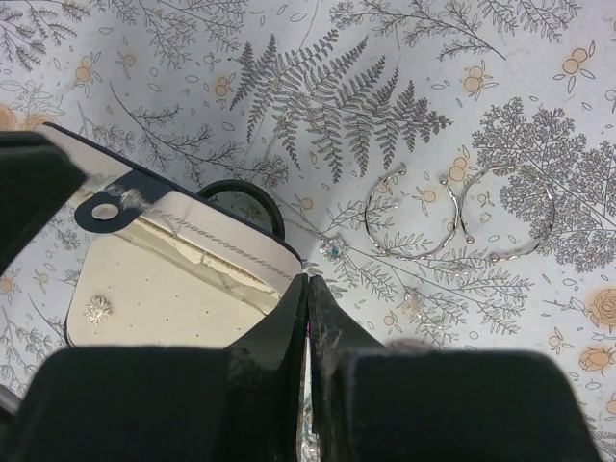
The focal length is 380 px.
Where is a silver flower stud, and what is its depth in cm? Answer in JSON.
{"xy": [99, 310], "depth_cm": 28.2}
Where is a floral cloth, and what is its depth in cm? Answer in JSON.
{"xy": [306, 98], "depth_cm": 27.1}
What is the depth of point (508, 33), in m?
0.244
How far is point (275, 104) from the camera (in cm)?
27.5
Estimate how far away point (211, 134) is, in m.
0.286
